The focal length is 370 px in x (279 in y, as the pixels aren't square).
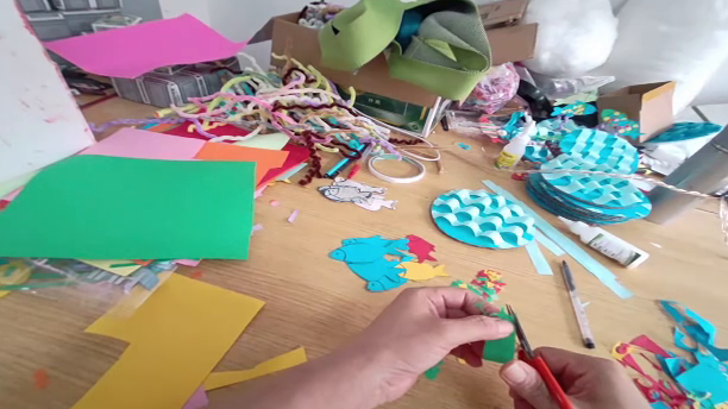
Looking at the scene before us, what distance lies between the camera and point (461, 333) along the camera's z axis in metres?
0.23

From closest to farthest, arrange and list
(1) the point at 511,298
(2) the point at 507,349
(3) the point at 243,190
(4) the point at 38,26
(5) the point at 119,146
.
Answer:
1. (2) the point at 507,349
2. (1) the point at 511,298
3. (3) the point at 243,190
4. (5) the point at 119,146
5. (4) the point at 38,26

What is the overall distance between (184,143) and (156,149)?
0.123ft

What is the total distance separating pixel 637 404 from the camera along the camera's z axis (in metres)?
0.21

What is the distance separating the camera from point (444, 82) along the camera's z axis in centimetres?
47.3

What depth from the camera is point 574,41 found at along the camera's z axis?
0.76 m

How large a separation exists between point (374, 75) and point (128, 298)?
0.52 meters

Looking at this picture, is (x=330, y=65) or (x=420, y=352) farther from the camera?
(x=330, y=65)

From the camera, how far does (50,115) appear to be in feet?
1.44

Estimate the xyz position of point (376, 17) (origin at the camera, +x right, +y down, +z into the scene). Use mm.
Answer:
(16, -302, 445)

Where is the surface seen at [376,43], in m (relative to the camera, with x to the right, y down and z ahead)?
(0.016, -0.260, 0.447)

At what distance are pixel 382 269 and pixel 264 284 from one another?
0.399 feet

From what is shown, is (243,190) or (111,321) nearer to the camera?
(111,321)

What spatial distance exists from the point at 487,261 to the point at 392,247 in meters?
0.11

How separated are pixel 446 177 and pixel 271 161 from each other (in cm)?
26.3

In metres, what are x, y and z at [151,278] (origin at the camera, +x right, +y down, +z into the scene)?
(-0.195, 0.090, 0.356)

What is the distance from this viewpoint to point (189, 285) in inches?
13.96

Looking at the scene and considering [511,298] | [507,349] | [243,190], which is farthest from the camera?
[243,190]

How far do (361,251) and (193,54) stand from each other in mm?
563

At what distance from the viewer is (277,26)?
604 mm

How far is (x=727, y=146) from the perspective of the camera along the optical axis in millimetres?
451

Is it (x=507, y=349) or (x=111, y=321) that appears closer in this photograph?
(x=507, y=349)

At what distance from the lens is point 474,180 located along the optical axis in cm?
58.2
